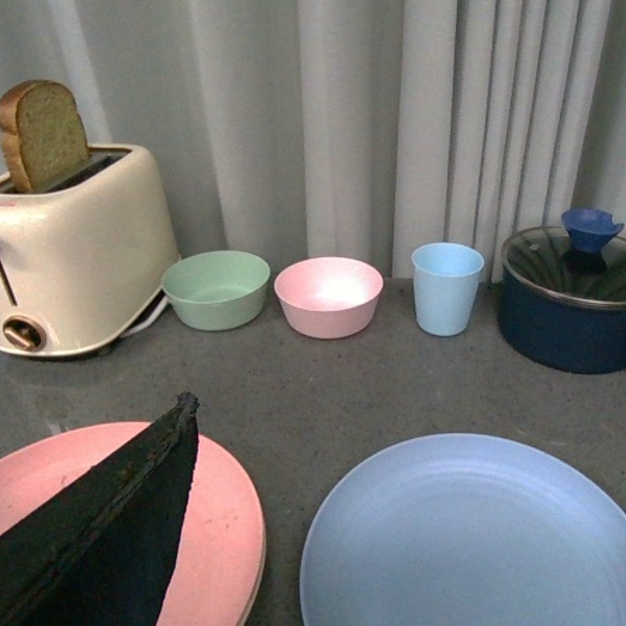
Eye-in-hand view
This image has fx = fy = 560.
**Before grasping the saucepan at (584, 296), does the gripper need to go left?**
No

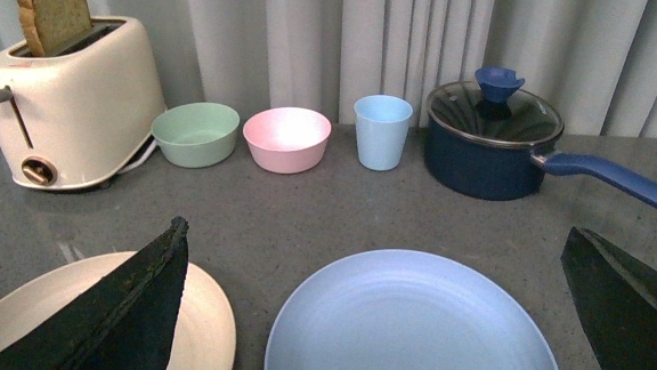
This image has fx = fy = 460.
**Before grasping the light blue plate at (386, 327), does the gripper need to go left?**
No

